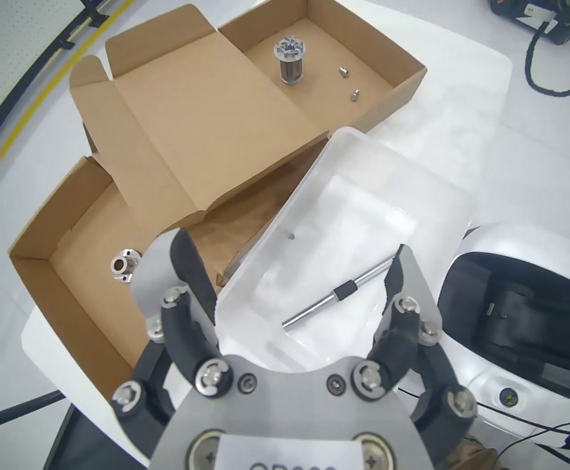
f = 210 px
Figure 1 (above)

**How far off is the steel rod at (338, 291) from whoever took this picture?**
312 millimeters, roughly.

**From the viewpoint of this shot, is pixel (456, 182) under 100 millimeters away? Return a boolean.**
False

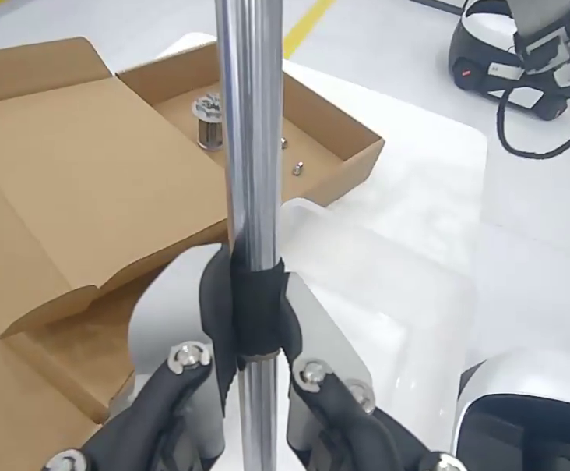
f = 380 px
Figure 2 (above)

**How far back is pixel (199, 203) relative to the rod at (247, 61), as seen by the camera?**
Around 286 millimeters, I think.

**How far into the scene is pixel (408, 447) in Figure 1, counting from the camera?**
The camera is 48 millimeters from pixel (408, 447) in Figure 1.

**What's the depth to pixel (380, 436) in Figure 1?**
Roughly 50 millimeters.

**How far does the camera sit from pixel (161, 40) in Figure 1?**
Depth: 326 millimeters.

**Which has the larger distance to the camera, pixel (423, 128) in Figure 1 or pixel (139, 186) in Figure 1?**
Pixel (423, 128) in Figure 1 is deeper.

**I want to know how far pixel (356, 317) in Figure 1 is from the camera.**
Around 321 millimeters.

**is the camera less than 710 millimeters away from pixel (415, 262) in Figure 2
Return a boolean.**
True

